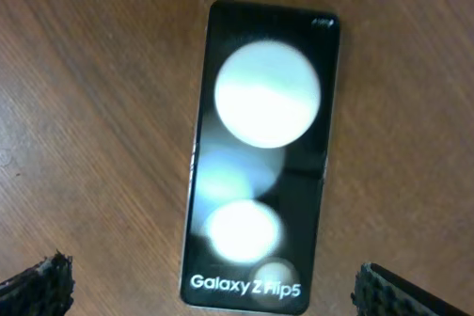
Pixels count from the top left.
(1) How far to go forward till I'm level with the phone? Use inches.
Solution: Approx. 3.1 in
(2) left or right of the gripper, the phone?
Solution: Right
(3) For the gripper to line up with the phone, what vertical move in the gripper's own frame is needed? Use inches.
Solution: 0.3 in up
